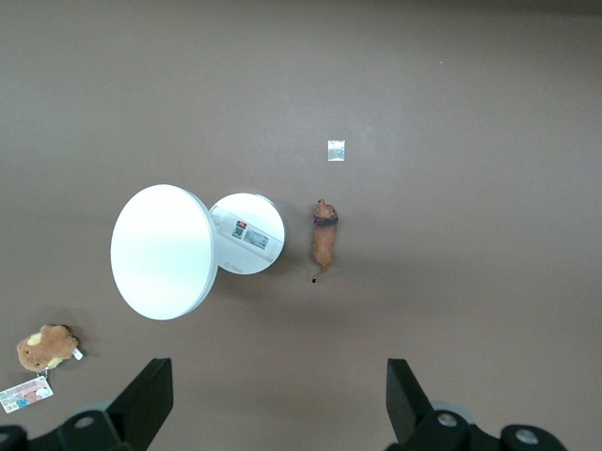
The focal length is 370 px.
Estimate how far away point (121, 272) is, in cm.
32.8
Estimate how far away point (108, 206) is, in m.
0.55
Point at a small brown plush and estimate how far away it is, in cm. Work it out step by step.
Position in the image: (53, 345)
Edges: (36, 334), (57, 364)
Apparent span = √((57 − 36)² + (364 − 334)²) = 37 px
True span ≈ 5.7 cm
Distance = focal length × true span / apparent span = 370 × 5.7 / 37 = 57.0 cm
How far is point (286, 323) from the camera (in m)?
0.57
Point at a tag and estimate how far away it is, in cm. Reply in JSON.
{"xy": [34, 390], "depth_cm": 59.5}
